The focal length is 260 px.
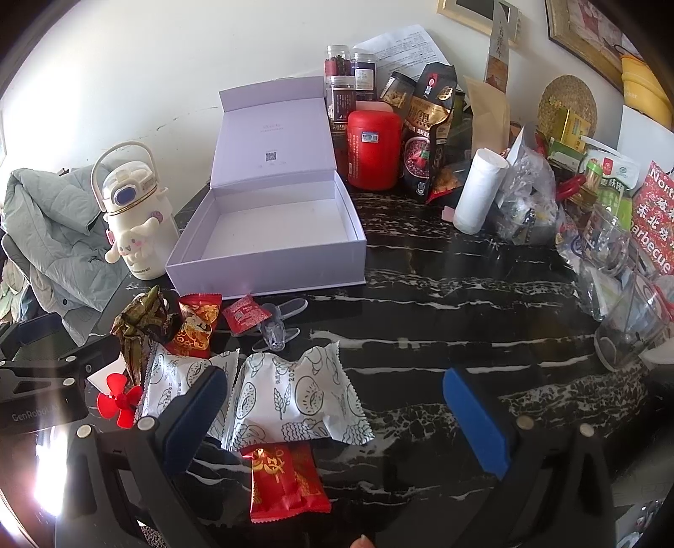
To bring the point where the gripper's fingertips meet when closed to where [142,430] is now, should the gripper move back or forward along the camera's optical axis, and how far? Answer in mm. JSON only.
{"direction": "back", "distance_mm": 73}

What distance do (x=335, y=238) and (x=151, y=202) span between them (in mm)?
260

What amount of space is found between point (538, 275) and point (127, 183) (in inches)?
22.53

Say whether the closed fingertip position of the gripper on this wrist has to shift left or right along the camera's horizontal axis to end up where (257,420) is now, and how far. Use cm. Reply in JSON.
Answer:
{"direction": "left", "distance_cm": 5.3}

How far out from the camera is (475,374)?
0.211 meters

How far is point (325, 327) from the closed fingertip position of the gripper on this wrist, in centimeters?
12.9

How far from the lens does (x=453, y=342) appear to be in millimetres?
239

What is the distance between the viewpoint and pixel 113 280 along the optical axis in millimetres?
606

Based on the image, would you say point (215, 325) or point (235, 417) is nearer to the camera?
point (235, 417)

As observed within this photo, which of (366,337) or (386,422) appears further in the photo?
(366,337)

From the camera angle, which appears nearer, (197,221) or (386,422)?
(386,422)

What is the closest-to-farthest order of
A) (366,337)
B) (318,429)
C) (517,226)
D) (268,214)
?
(318,429) < (366,337) < (517,226) < (268,214)

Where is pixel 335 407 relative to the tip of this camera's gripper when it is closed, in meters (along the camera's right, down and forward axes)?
(0.000, 0.042, 0.035)

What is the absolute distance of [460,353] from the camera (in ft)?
0.749

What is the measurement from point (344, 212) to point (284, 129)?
0.778 feet

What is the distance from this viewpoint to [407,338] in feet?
0.805

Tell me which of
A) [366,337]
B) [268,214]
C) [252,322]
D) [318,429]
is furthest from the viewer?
[268,214]

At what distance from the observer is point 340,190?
38.8 centimetres

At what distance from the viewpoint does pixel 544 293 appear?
0.277 metres

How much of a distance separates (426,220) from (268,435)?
38.3 cm

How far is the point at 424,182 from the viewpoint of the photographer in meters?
0.423

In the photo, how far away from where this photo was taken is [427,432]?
179 millimetres

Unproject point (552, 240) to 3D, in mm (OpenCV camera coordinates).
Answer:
(381, -90, 326)

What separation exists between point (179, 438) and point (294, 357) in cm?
17.3

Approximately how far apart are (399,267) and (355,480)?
9.66 inches

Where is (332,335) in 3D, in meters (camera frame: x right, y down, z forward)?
(-0.002, 0.043, 0.250)

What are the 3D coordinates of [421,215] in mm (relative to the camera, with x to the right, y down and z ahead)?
(148, -131, 413)
